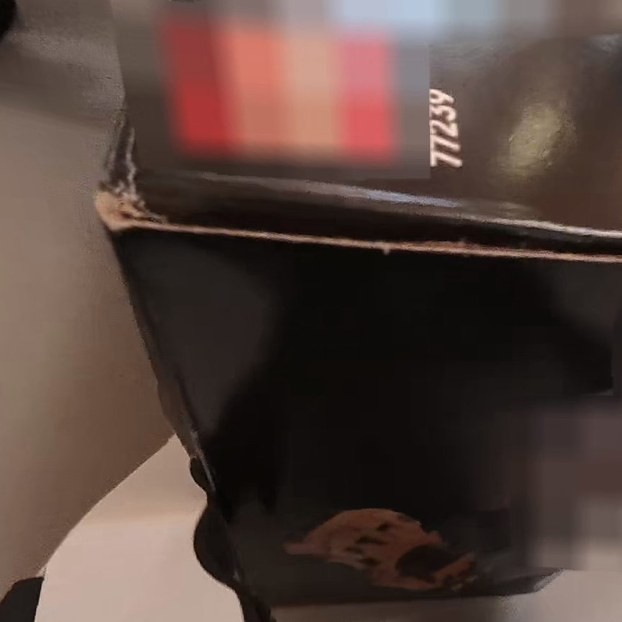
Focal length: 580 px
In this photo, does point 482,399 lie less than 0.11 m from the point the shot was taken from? yes
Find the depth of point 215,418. 0.089 m
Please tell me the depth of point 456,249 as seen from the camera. 0.066 m
